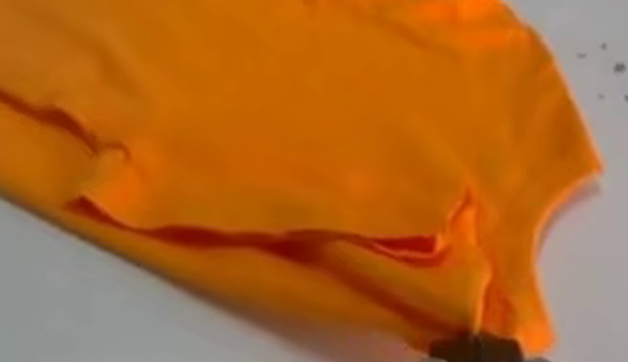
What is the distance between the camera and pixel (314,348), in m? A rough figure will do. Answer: 0.27 m
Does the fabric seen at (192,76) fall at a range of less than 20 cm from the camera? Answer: no
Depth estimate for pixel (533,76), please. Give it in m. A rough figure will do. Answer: 0.43 m
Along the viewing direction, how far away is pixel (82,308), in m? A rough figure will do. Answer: 0.28 m
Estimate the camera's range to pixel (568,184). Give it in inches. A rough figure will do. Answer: 14 in
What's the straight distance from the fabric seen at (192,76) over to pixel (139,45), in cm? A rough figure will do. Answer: 4 cm
